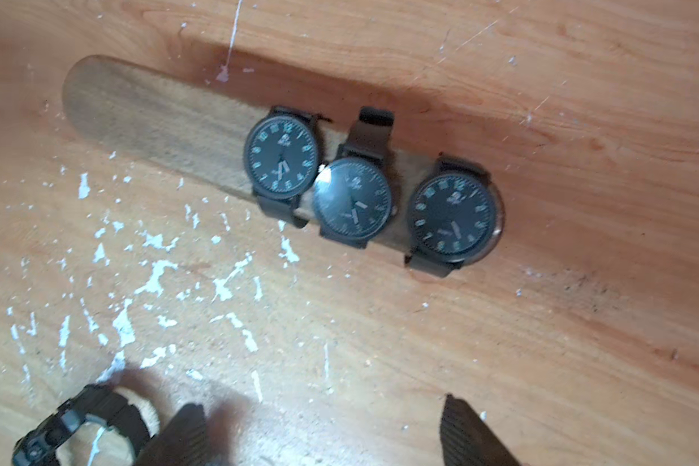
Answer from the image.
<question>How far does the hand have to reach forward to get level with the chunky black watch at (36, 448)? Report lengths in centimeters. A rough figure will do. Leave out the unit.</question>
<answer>8</answer>
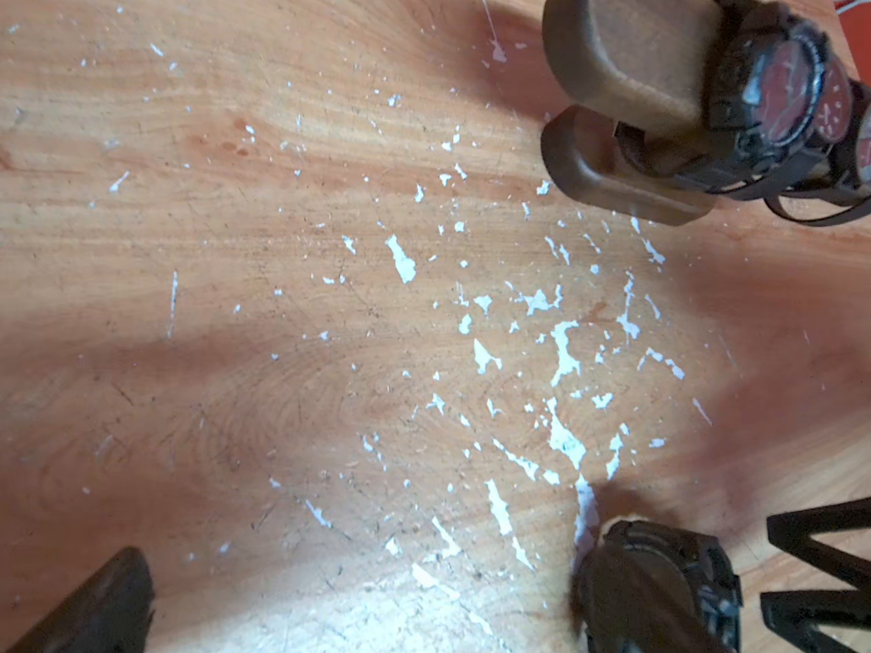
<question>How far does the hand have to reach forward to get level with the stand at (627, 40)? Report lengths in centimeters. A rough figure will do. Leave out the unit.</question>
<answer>13</answer>
